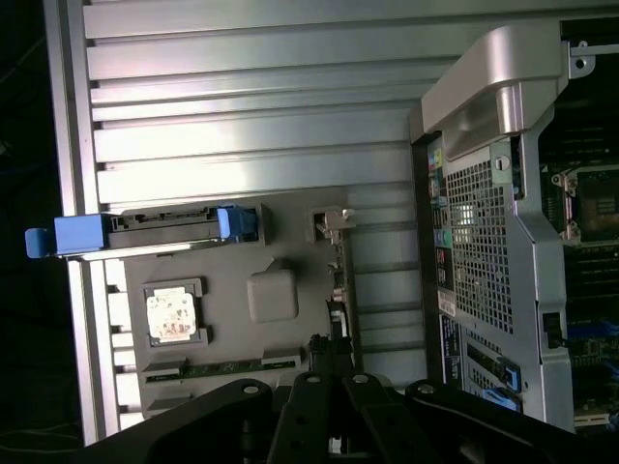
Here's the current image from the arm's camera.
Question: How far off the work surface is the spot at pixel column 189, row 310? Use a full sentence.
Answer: Relative to the work surface, the height of the spot at pixel column 189, row 310 is 0.7 in.

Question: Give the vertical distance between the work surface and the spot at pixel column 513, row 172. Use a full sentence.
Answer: The spot at pixel column 513, row 172 is 5.7 in above the work surface.

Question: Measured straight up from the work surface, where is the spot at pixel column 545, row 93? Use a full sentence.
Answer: The spot at pixel column 545, row 93 is 6.3 in above the work surface.

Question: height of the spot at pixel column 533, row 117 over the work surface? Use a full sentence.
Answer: Relative to the work surface, the height of the spot at pixel column 533, row 117 is 6.2 in.

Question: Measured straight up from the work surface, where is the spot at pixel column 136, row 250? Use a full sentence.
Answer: The spot at pixel column 136, row 250 is 5.9 in above the work surface.

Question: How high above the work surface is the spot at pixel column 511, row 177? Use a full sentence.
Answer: Measured up from the work surface, the spot at pixel column 511, row 177 is at 5.7 in.

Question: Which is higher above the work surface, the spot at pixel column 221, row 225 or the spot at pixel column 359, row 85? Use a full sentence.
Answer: Of the spot at pixel column 221, row 225 and the spot at pixel column 359, row 85, the spot at pixel column 221, row 225 is higher.

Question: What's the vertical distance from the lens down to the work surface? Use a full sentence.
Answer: The lens's height over the work surface is 14.5 in.

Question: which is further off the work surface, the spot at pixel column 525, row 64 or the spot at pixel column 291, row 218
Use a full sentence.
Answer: The one that's higher is the spot at pixel column 525, row 64.

